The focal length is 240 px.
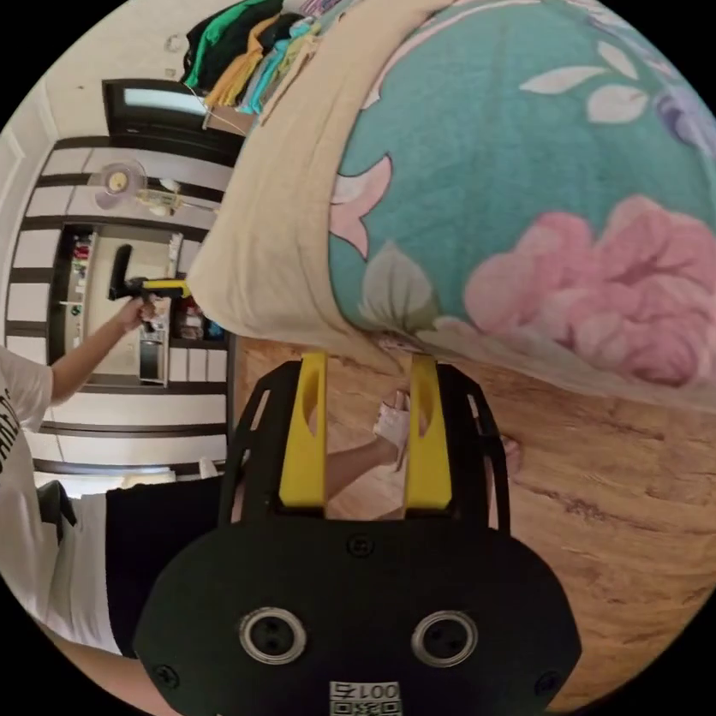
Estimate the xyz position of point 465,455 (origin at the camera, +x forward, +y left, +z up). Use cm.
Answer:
(6.9, -3.4, -3.1)

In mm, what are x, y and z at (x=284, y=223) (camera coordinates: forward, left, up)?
(86, 30, 55)

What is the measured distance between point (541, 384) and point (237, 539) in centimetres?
63.3

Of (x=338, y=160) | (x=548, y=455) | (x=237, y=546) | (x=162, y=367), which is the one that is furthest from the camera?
(x=162, y=367)

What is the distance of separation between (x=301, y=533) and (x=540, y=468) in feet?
2.180

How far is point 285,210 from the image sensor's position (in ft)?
0.279

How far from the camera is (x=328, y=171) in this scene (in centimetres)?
6.6

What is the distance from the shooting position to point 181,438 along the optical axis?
241.2 centimetres

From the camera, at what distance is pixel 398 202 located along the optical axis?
5.3 centimetres

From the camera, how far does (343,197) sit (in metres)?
0.065

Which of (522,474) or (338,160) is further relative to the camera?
(522,474)

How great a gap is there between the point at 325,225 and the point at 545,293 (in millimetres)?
67

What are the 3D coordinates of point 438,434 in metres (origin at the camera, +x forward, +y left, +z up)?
(0.075, -0.027, -0.025)

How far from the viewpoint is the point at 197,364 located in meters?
2.453

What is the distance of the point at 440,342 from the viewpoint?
0.226 ft

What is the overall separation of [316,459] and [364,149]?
0.095 metres

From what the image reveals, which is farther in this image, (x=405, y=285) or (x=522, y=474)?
(x=522, y=474)

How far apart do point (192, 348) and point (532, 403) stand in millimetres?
3022

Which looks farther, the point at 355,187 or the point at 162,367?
the point at 162,367

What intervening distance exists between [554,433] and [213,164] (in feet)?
11.974

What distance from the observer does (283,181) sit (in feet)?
0.274

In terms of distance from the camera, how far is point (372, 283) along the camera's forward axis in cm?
6.9

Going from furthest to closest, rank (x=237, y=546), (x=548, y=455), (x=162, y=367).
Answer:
(x=162, y=367), (x=548, y=455), (x=237, y=546)
